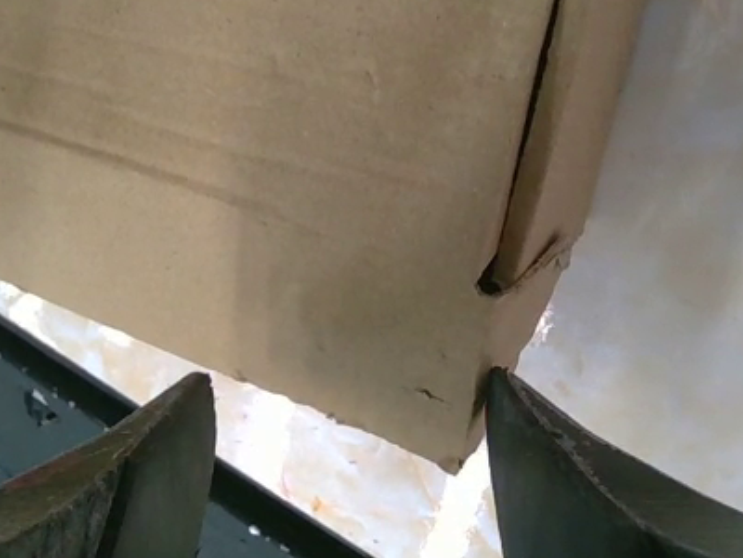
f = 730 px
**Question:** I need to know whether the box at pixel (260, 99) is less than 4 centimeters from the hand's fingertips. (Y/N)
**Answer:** N.

